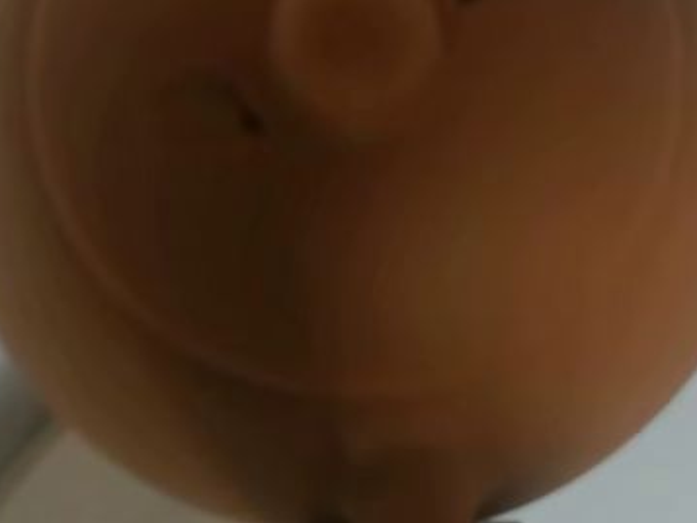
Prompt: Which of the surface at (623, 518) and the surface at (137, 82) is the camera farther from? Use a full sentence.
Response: Checking the surface at (623, 518) against the surface at (137, 82), the farther from the camera turns out to be the surface at (623, 518).

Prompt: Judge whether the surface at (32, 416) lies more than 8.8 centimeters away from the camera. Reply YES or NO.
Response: YES

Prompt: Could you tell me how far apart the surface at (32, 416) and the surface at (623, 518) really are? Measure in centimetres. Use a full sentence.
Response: Measured in 3D, the distance from the surface at (32, 416) to the surface at (623, 518) is 20.3 centimeters.

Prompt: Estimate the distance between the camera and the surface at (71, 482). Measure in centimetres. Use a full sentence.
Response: In this image, the depth of the surface at (71, 482) is roughly 21.0 centimeters.

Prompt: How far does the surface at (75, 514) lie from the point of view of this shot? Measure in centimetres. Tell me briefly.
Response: The camera depth at the surface at (75, 514) is 21.3 centimeters.

